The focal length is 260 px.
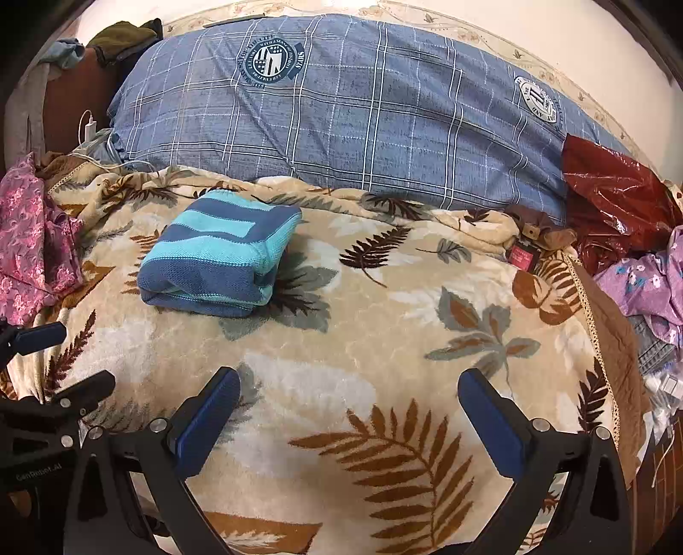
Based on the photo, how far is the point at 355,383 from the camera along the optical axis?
0.727 feet

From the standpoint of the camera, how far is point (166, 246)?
20.7 cm

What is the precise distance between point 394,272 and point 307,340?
144 mm

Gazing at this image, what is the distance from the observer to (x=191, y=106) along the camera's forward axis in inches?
15.50

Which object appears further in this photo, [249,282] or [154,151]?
[154,151]

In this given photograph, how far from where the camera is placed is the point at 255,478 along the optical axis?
6.12 inches

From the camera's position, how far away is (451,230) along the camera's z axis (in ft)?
1.393

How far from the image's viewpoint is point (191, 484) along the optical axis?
0.136 metres

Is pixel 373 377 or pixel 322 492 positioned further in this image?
pixel 373 377

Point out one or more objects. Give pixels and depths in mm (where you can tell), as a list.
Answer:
- small red box [522, 256]: 401 mm
- sweater [221, 260]: 208 mm
- purple flowered garment [652, 286]
- red plastic bag [614, 192]
- white charger [88, 128]

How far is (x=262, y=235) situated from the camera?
0.257 metres

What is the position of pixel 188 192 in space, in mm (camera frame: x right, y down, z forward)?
(-303, -189, 416)

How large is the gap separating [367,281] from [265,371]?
15.6 centimetres

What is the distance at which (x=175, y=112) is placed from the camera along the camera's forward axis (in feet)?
1.296

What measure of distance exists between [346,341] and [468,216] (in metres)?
0.354

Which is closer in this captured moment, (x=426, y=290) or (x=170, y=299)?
(x=170, y=299)

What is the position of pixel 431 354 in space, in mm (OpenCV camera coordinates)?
(86, 65, 246)

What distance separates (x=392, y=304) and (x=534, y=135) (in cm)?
49.7
